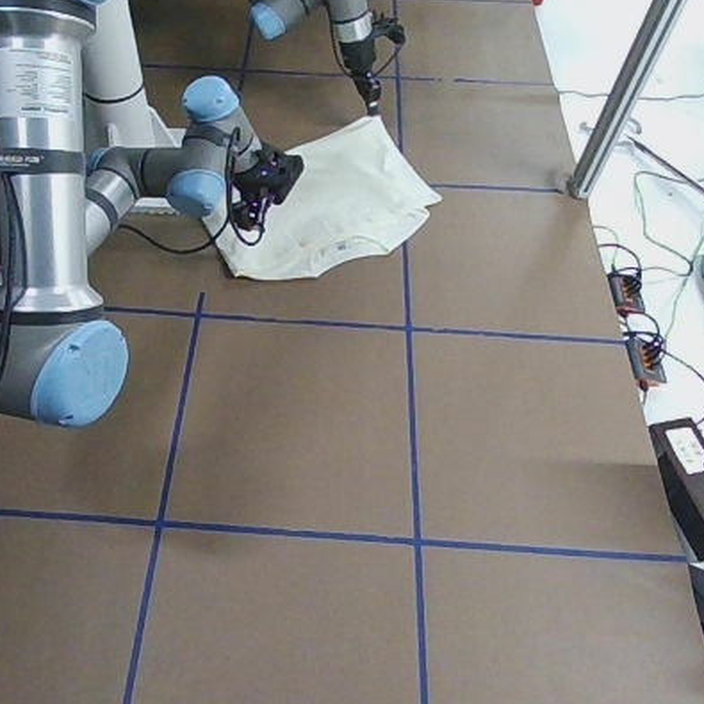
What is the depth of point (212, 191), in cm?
93.6
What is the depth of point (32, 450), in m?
1.090
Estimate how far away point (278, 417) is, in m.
1.126
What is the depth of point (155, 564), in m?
0.984
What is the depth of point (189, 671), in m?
0.902
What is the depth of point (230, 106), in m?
0.952
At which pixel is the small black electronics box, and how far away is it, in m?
(624, 287), 1.376 m
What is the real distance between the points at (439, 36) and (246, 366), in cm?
117.6
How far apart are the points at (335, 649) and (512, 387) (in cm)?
53.8
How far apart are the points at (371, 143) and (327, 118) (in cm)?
14.9
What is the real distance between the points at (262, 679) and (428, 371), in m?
0.573
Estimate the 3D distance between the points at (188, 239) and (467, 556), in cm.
80.5
